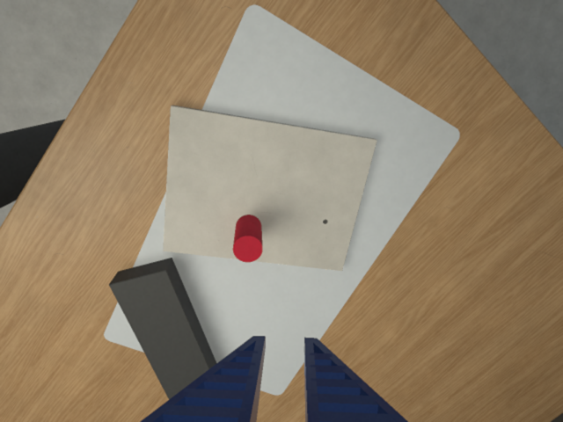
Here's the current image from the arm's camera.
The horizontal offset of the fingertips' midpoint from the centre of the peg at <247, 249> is 5.9 cm.
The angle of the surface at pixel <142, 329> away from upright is 90 deg.
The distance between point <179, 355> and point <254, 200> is 21.7 cm.
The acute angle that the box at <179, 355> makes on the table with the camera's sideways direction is 76 deg.
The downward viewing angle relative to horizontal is 68 deg.
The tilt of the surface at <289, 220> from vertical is 90 deg.
